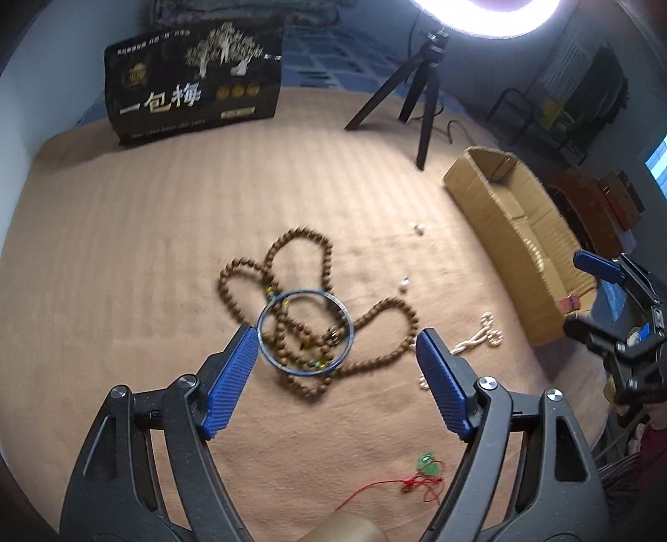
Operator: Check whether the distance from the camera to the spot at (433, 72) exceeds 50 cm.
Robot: no
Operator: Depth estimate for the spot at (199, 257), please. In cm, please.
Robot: ~19.8 cm
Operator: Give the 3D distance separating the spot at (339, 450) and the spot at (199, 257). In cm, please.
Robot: ~19.0 cm
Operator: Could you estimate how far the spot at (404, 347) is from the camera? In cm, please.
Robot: ~19.7 cm
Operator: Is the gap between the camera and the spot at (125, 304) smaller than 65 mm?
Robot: no
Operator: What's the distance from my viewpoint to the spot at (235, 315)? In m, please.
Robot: ~0.184 m
